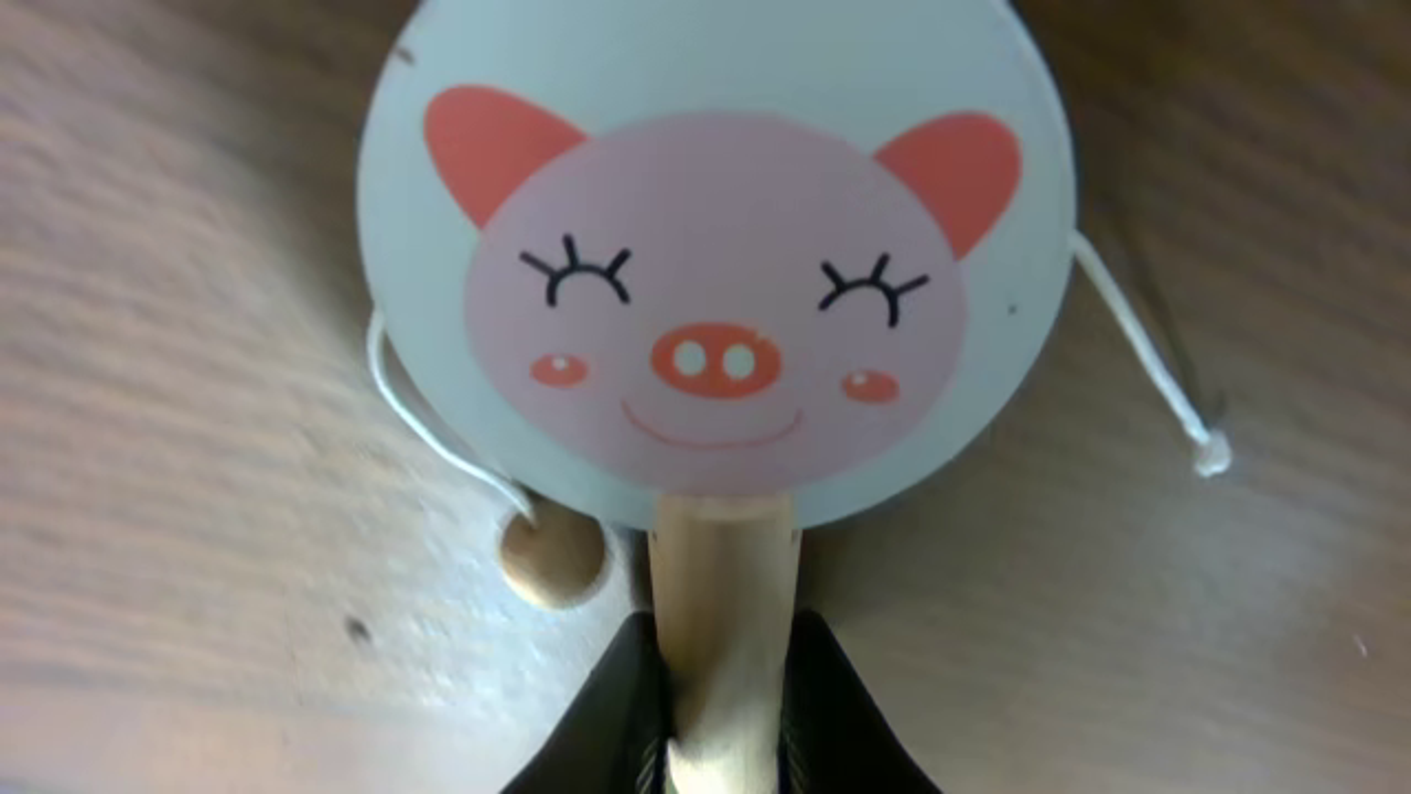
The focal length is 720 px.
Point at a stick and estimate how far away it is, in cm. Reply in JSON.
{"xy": [722, 539], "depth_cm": 6.3}
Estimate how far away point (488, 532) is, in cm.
8.5
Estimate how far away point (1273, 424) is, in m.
0.07
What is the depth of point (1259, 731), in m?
0.12
